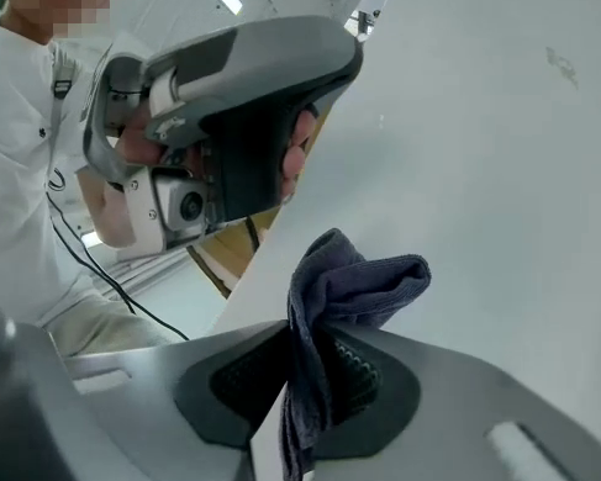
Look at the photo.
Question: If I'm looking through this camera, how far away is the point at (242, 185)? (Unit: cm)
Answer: 12.2

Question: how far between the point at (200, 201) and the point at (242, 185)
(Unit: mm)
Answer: 32

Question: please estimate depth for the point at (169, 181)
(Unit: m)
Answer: 0.105

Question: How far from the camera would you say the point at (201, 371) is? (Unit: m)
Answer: 0.044

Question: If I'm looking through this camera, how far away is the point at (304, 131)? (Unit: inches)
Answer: 4.4

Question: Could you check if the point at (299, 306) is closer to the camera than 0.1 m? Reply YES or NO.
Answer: YES.

